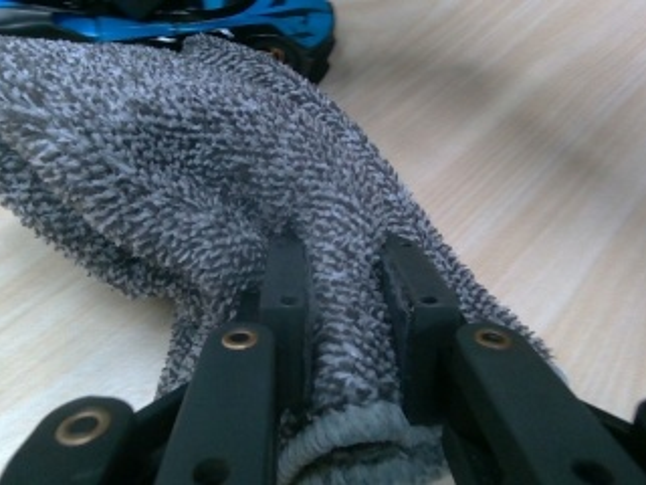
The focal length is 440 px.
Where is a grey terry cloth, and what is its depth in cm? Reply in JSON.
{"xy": [158, 154], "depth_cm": 8.7}
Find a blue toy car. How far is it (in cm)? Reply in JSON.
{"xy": [283, 27], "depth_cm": 15.7}
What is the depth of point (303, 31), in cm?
16.2
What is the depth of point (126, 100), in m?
0.086
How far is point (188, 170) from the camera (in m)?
0.090
